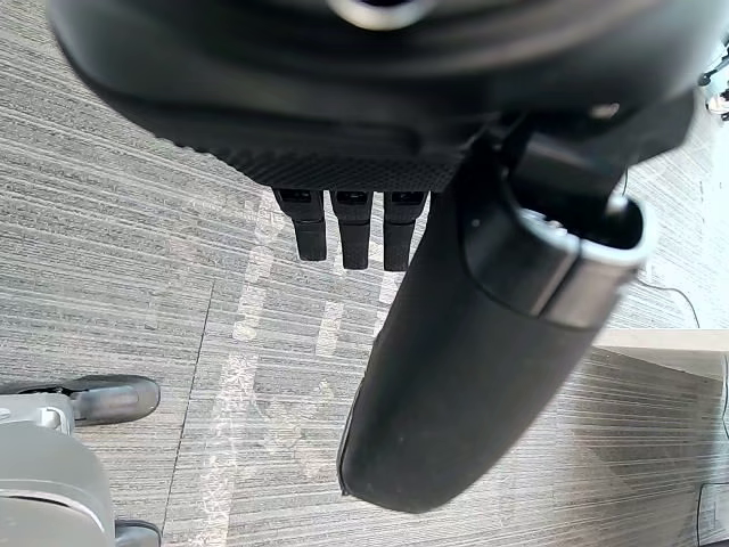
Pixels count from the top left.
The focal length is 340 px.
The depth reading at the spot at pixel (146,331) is 0.53 metres.
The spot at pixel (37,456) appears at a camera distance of 0.18 metres.
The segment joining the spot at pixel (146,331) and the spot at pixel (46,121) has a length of 0.33 metres.
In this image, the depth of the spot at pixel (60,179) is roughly 0.48 metres.
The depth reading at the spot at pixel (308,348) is 0.67 metres.
